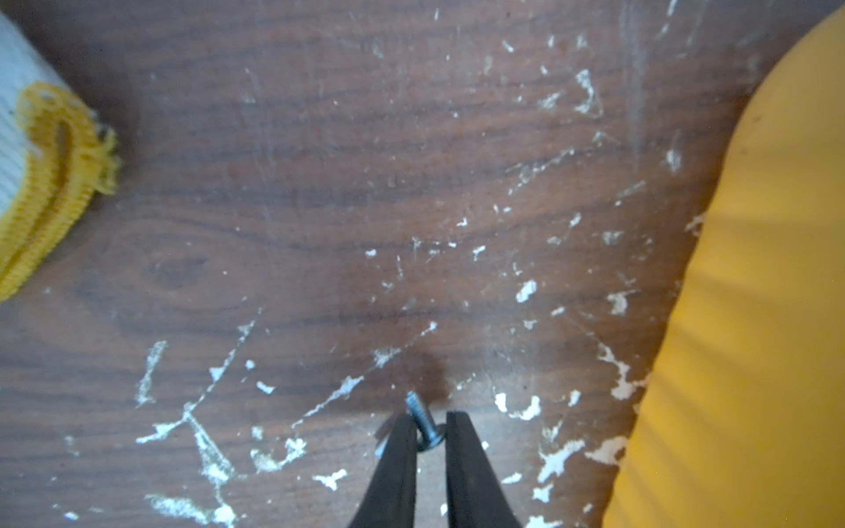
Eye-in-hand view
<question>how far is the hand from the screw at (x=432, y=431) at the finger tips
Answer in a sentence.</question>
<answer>The screw at (x=432, y=431) sits 0.1 in from the gripper's fingertips.</answer>
